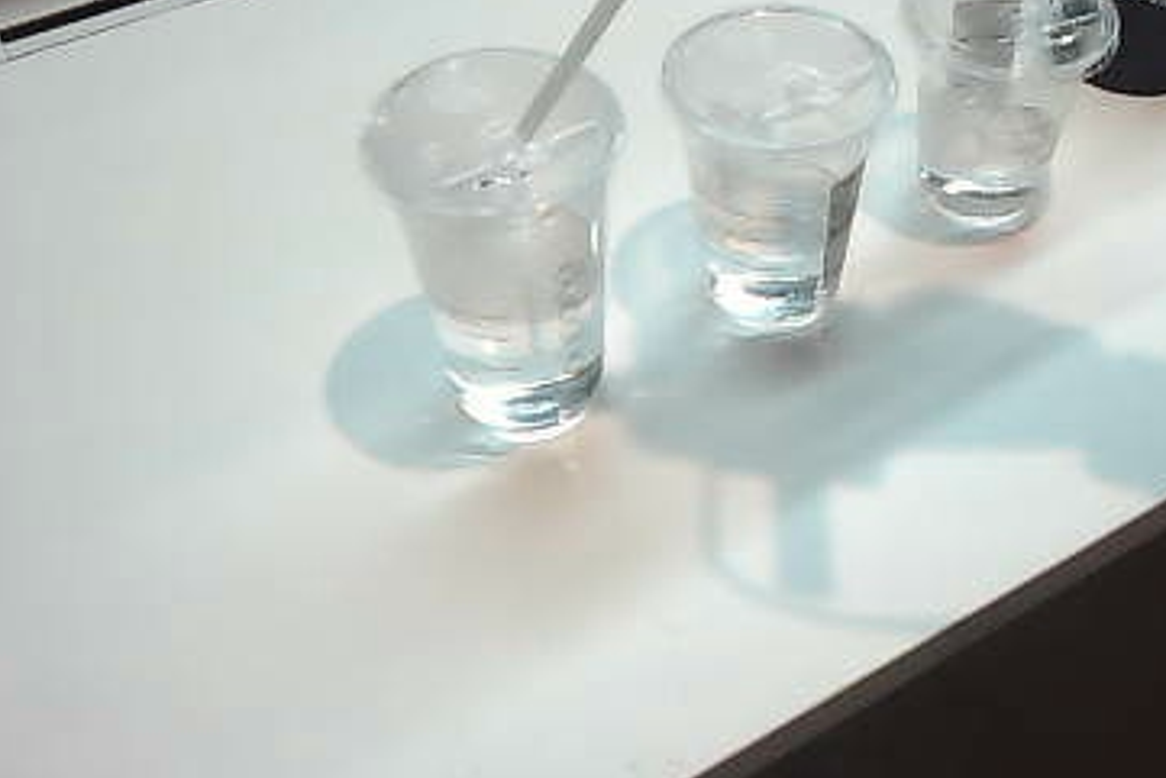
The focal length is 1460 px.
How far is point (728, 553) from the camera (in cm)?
58.7
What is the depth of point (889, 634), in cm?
56.3
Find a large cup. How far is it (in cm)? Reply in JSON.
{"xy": [499, 208], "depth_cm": 51.6}
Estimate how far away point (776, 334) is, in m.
0.668
